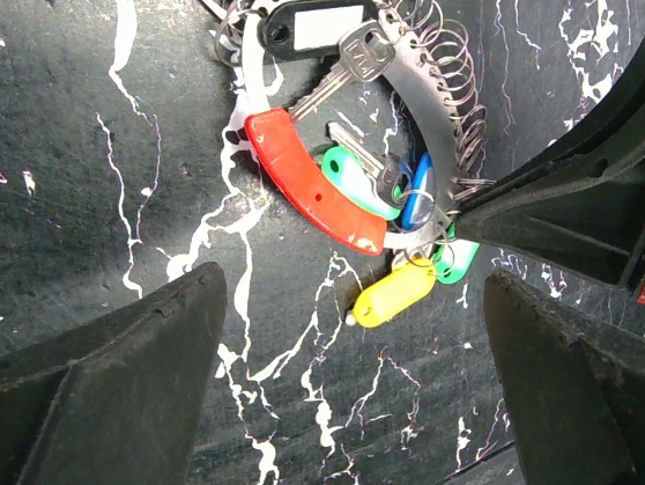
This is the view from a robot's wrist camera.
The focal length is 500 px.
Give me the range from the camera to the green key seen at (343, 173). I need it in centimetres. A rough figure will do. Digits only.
22
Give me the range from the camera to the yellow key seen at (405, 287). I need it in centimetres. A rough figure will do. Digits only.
25
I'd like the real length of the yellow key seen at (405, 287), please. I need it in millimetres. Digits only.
49
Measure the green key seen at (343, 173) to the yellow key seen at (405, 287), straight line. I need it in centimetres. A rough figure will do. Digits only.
7
